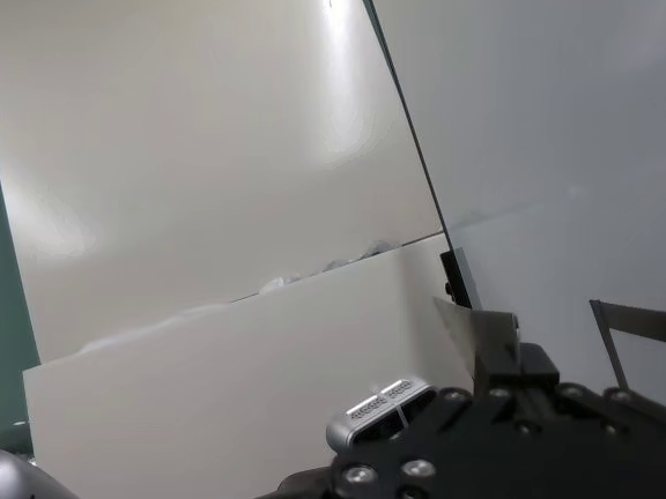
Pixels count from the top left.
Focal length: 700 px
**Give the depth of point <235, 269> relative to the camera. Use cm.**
126.9 centimetres

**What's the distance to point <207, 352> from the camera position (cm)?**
110.9 centimetres

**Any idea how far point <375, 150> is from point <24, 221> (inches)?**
27.0 inches

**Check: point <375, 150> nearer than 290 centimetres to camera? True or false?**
True

